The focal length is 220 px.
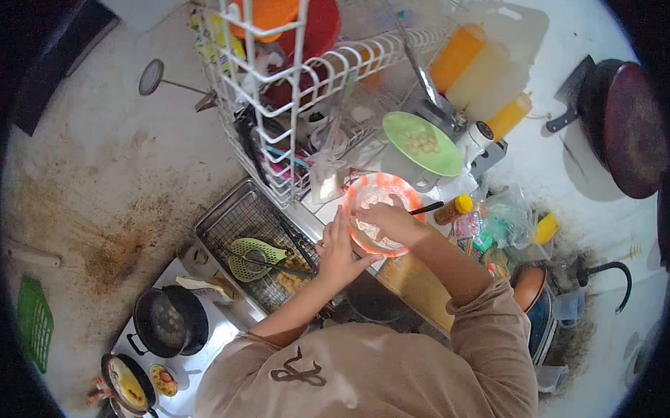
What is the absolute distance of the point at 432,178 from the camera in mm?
574

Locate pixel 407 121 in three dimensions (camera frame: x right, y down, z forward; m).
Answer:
(0.166, -0.203, 0.463)

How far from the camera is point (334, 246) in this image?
0.400 meters

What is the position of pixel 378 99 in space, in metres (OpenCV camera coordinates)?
(0.123, -0.318, 0.573)

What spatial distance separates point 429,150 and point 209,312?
722 mm

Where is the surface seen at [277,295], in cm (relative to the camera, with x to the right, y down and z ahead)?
(-18.3, 27.2, 64.0)

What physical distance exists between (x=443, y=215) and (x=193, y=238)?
0.777 meters

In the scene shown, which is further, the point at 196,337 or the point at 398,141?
the point at 196,337

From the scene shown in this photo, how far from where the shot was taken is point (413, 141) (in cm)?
43.3

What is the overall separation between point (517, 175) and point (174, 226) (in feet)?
3.480

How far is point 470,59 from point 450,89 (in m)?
0.105

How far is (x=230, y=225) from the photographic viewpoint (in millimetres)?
684

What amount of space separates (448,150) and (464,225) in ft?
0.703

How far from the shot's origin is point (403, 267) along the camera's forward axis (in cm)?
47.1

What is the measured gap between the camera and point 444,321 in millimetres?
438

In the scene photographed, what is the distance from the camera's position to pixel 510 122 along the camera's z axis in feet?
1.253

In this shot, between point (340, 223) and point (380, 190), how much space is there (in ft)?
0.515

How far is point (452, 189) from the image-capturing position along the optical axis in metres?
0.515

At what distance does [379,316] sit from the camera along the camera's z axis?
3.479 feet
